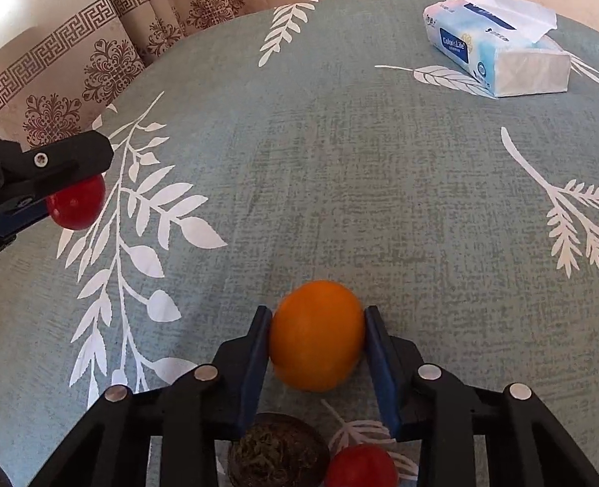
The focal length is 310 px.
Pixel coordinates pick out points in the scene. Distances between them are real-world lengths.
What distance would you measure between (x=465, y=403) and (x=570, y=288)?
0.10 m

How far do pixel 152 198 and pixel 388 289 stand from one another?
7.08 inches

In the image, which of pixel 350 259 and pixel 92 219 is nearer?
pixel 92 219

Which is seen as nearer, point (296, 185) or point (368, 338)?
point (368, 338)

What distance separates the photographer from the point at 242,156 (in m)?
0.21

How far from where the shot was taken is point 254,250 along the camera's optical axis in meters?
0.16

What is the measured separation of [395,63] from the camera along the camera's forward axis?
0.23 m

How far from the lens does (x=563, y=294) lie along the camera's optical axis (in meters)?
0.10

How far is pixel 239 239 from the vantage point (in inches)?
6.73

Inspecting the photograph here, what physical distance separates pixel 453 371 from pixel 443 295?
0.114 ft

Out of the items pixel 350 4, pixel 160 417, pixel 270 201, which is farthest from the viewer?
pixel 350 4

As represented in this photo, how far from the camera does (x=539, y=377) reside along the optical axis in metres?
0.09

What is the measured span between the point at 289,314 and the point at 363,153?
11.6 cm

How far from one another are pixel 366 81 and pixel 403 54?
6.7 cm

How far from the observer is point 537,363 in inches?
3.67

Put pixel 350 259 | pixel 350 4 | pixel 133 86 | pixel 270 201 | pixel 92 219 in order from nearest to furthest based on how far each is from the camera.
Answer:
pixel 92 219 < pixel 350 259 < pixel 270 201 < pixel 350 4 < pixel 133 86

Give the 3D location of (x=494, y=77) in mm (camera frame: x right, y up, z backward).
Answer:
(141, 122, -167)

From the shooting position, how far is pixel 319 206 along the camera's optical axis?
168mm

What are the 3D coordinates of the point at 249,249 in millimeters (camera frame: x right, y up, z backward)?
(-27, -3, -165)

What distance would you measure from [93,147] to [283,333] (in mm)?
103

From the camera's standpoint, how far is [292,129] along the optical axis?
0.688ft

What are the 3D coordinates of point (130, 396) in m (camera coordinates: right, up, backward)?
(-0.047, -0.042, -0.067)

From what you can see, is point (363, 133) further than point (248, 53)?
No
